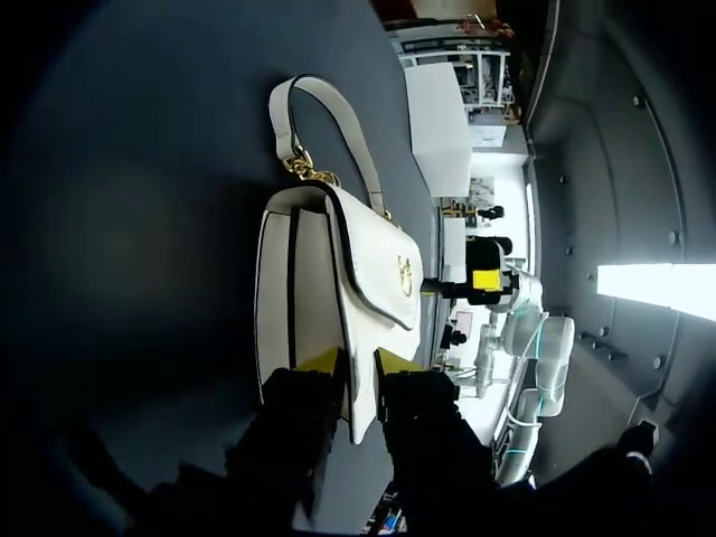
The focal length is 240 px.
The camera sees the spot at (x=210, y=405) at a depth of 89 mm.
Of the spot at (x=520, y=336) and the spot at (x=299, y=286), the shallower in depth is the spot at (x=299, y=286).
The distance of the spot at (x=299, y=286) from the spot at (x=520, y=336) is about 470 mm.
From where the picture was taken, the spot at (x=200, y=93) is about 74 mm away.
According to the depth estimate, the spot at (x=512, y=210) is 4464 mm from the camera.
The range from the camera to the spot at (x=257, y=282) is 123 mm.
